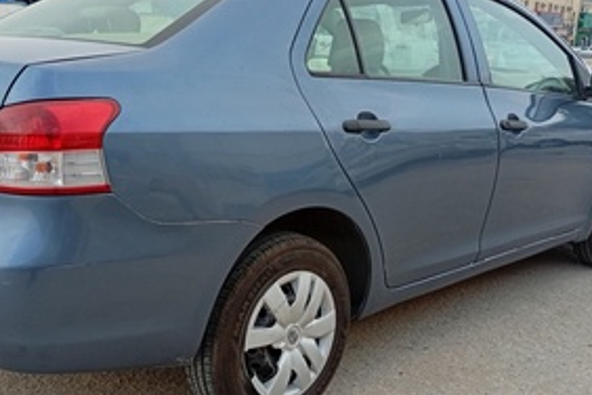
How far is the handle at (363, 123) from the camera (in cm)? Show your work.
Opposite edges: (342, 122), (391, 125)
Actual span ≈ 14.8 cm
Span in the image = √((391 − 342)² + (125 − 122)²) = 49 px
Focal length ≈ 750 px
Depth = focal length × actual span ÷ span in the image = 750 × 14.8 ÷ 49 = 226.5 cm
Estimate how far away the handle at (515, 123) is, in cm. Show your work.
Opposite edges: (499, 123), (528, 123)
Actual span ≈ 11.2 cm
Span in the image = 528 − 499 = 29 px
Depth = focal length × actual span ÷ span in the image = 750 × 11.2 ÷ 29 = 289.7 cm
